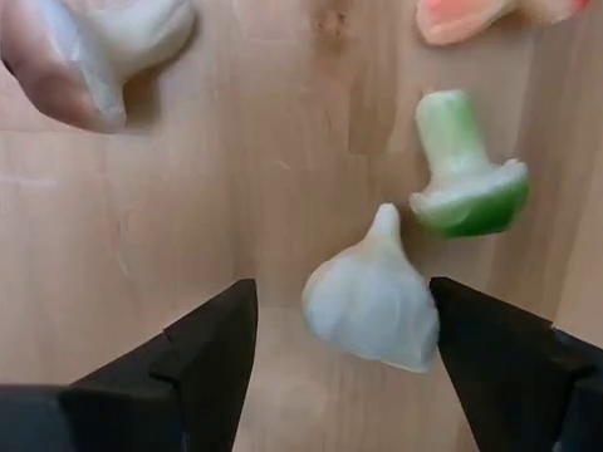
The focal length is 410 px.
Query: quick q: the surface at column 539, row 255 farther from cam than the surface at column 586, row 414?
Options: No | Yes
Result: Yes
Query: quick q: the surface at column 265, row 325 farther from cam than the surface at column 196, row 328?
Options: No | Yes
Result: Yes
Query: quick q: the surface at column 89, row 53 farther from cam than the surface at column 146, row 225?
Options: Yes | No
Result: No
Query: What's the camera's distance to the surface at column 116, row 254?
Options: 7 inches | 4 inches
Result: 4 inches
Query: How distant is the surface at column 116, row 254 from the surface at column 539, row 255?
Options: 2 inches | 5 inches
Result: 5 inches
